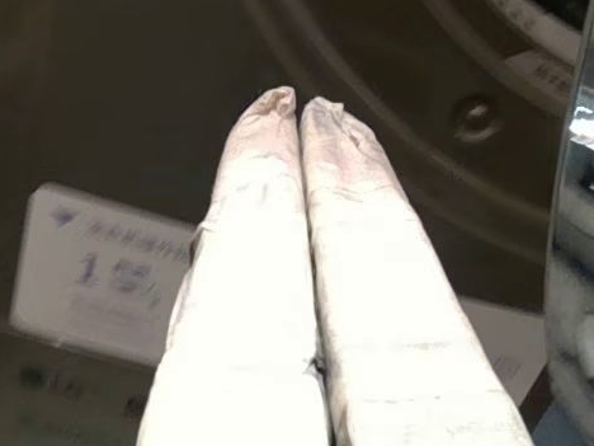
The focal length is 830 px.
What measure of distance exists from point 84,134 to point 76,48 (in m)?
0.043

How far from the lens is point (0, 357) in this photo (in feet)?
1.538

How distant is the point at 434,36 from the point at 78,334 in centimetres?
24.6

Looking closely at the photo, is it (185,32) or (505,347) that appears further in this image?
(505,347)

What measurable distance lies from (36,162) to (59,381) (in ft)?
0.472

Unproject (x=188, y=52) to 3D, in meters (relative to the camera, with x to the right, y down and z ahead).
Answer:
(-0.050, -0.077, 0.370)

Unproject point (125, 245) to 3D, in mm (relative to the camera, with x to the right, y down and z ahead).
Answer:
(-89, 11, 423)

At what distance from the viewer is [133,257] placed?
42.7 cm

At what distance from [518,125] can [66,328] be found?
0.261 m

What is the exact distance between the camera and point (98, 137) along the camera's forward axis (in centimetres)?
39.1

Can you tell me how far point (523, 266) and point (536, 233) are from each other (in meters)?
0.018

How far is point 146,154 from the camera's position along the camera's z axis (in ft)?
1.297

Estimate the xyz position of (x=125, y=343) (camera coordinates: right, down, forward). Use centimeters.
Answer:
(-9.6, 6.6, 45.8)

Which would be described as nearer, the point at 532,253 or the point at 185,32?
the point at 185,32

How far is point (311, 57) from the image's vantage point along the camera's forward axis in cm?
38.1

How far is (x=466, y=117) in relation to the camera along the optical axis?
0.414m

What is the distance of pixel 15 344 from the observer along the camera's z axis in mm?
461

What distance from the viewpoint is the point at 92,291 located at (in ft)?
1.439

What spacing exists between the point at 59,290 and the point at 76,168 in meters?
0.077

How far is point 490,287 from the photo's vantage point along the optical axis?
0.438 metres
